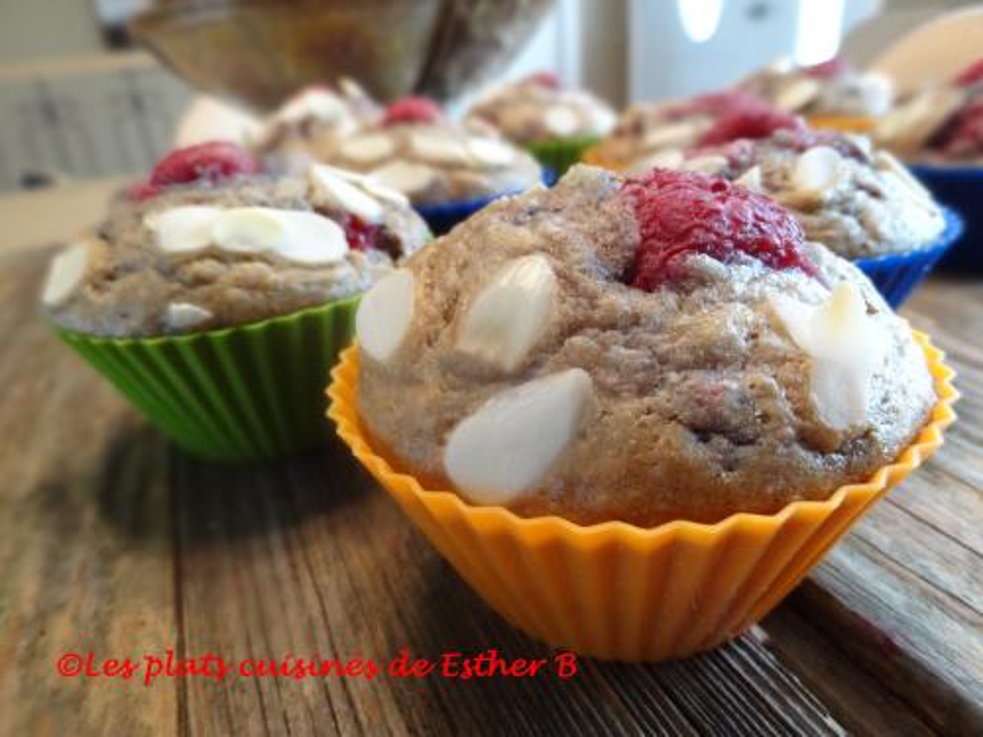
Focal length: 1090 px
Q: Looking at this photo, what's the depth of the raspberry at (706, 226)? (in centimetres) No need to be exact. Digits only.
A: 14
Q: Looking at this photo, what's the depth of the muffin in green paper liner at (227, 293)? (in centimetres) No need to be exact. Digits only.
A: 18
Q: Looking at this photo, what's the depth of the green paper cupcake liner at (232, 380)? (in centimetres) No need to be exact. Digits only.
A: 19
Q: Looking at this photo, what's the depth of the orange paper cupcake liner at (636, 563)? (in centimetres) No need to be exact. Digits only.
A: 13
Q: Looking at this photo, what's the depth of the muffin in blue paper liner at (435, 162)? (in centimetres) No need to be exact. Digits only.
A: 25
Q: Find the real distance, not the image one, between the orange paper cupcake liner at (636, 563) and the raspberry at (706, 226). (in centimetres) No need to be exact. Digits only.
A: 4
